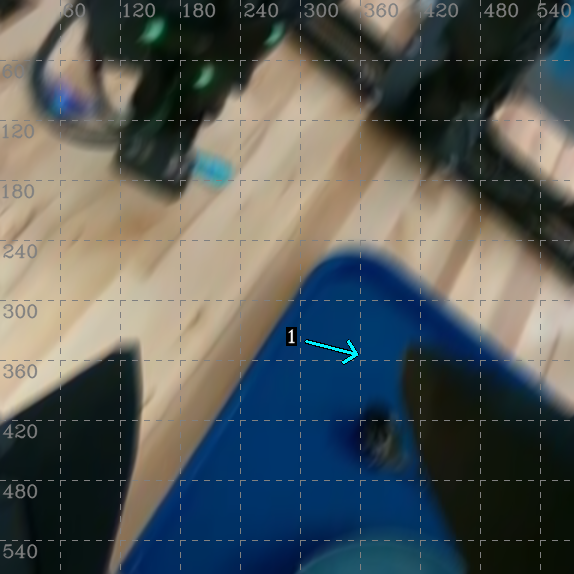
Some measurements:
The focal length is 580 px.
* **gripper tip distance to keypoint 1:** 42.9 cm
